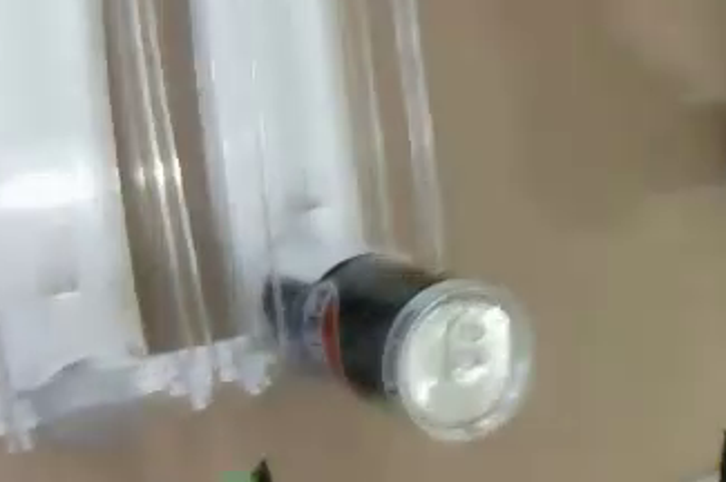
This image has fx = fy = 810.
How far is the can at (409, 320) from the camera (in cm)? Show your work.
Real size: about 4.9 cm
Endpoints: (368, 395), (436, 272)
Size in pixels = sqrt((436 - 368)^2 + (395 - 272)^2) = 141 px
Depth = focal length * real size / size in pixels = 810 * 4.9 / 141 = 28.1 cm
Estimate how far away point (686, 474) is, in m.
0.566
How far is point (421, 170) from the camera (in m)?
0.427
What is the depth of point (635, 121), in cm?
51.1
